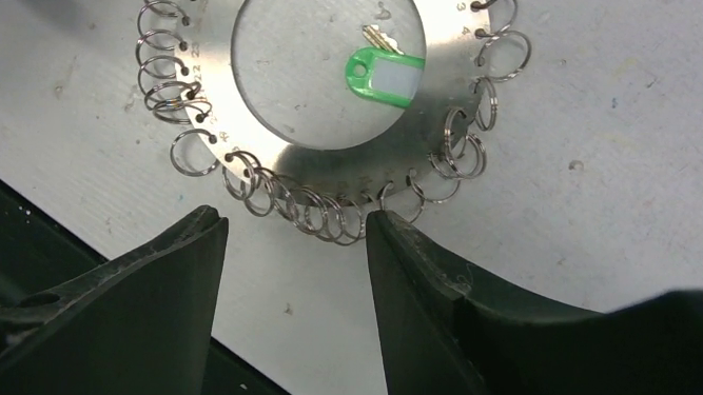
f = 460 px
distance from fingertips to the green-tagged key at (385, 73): 8.6cm.
